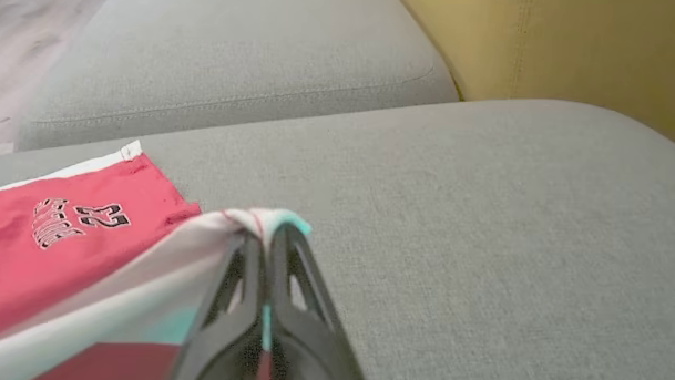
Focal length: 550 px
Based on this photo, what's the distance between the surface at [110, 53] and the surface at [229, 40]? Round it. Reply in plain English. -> Roughly 17cm in a straight line.
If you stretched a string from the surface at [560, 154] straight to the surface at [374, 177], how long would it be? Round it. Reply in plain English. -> Looks like 14cm.
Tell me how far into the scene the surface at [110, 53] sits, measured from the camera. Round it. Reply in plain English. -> I'd say 71cm.
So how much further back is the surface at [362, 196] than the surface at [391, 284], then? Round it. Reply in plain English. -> The surface at [362, 196] sits 7cm further back.
